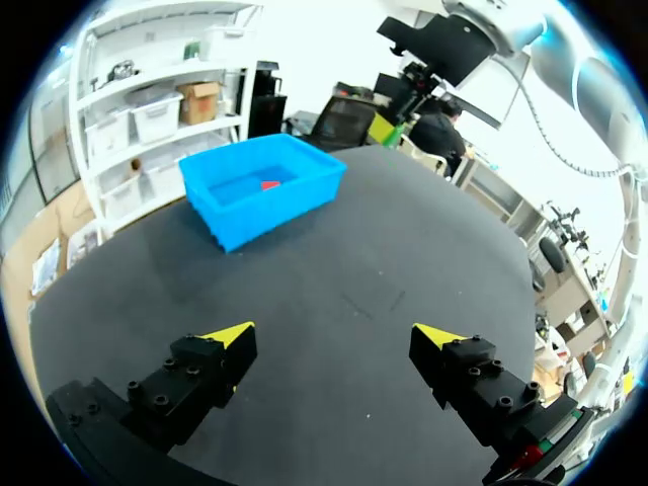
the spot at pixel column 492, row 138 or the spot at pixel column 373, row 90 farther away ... the spot at pixel column 373, row 90
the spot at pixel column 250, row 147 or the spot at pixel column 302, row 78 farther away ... the spot at pixel column 302, row 78
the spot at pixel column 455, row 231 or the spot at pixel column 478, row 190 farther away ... the spot at pixel column 478, row 190
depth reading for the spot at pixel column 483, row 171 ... 2.13 m
